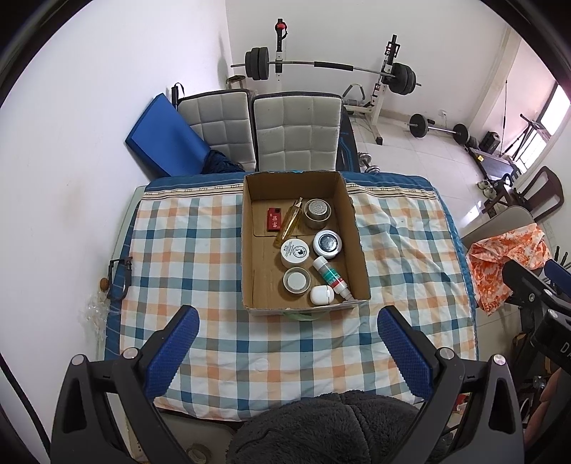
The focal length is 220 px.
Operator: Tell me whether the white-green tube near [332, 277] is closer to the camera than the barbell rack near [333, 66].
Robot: Yes.
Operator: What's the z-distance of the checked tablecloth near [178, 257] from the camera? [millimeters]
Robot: 604 millimeters.
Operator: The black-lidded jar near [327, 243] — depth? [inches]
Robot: 22.3 inches.
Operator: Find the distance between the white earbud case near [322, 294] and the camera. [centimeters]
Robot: 50.6 centimeters.
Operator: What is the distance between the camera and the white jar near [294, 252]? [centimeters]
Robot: 55.7 centimeters.
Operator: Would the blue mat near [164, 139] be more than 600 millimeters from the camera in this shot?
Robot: Yes.
